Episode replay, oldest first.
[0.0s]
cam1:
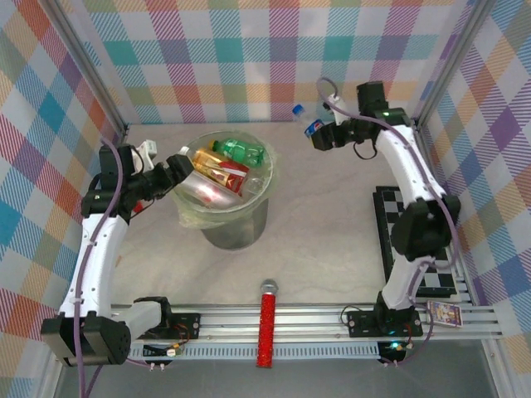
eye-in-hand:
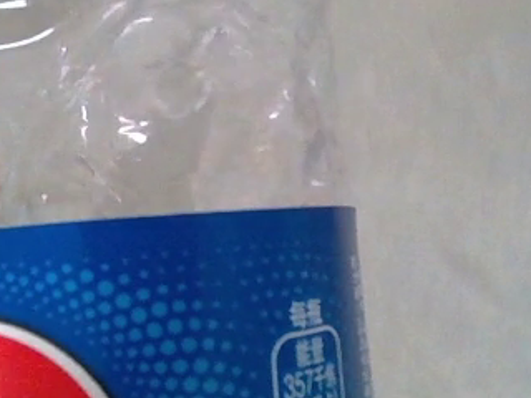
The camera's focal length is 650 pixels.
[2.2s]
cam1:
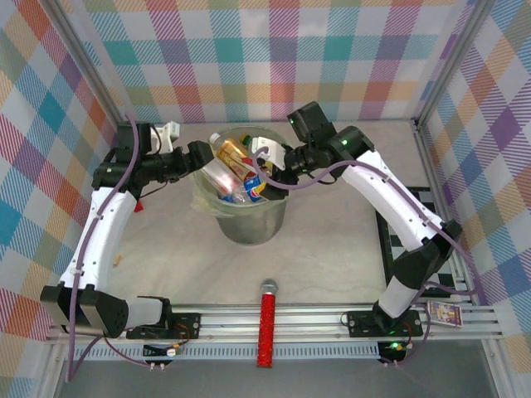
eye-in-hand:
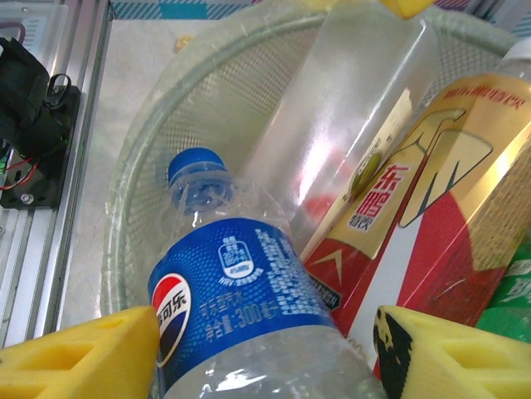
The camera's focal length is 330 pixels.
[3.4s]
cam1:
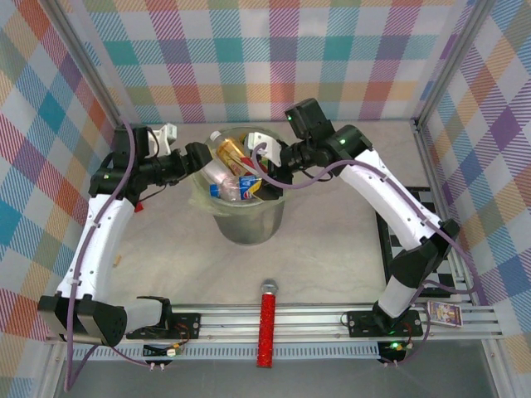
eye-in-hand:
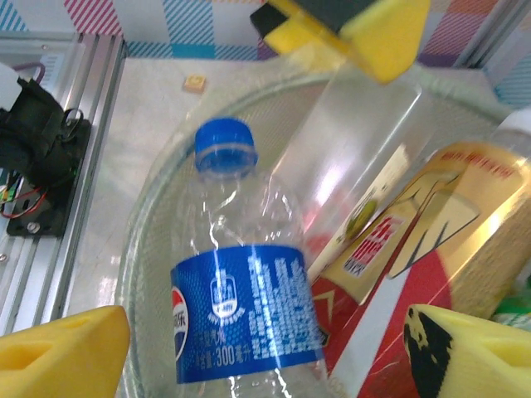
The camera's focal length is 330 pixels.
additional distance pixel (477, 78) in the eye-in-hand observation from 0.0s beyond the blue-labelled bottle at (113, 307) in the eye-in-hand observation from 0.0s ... 325 mm
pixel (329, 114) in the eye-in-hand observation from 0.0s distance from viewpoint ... 384 mm
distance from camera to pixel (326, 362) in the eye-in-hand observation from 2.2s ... 73 mm
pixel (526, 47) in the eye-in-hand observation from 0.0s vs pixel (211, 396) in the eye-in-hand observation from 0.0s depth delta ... 325 mm
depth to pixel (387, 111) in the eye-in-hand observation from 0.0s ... 380 mm
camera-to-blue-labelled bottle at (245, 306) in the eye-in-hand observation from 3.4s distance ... 108 mm
